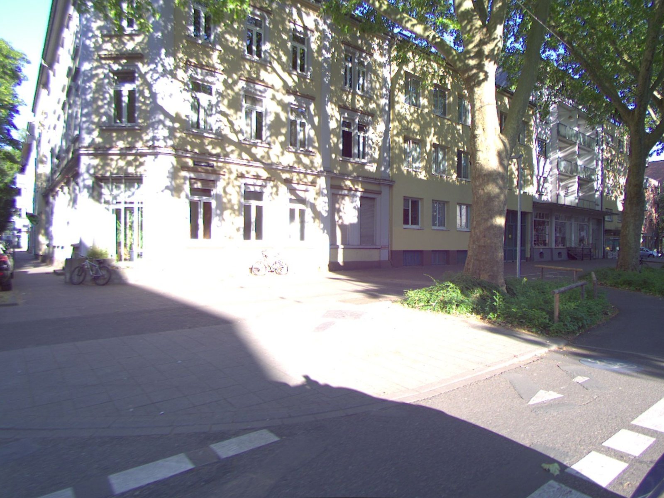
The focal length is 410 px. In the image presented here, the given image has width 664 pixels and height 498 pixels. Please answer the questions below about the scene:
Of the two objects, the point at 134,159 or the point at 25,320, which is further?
the point at 134,159

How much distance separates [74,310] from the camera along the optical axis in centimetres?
919

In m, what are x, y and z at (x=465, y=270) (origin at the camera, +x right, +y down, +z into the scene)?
(3.49, 0.55, 10.58)

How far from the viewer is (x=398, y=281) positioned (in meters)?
15.8

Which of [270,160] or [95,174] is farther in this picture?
[270,160]

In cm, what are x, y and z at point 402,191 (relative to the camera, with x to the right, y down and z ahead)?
(409, -319, 2344)

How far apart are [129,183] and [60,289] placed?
4756mm

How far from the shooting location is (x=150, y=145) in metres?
15.3

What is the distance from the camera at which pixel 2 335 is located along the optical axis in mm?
6795

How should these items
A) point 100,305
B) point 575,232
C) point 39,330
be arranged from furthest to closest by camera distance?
1. point 575,232
2. point 100,305
3. point 39,330

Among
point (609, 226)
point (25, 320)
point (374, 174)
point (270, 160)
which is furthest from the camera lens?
point (609, 226)

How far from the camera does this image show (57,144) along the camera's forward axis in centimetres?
2417

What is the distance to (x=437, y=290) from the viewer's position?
9972mm

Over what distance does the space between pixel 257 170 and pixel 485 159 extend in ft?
34.8

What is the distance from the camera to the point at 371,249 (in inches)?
873

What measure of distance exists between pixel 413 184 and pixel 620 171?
120ft

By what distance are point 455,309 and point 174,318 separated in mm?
5801

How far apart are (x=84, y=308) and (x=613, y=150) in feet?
172

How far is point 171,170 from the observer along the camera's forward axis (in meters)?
15.8

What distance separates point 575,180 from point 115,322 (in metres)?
41.0

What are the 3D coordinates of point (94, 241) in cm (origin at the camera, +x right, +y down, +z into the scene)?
(-881, -28, 1577)

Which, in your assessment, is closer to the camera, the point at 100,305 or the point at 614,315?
the point at 614,315

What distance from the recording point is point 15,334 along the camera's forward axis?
6.91 metres
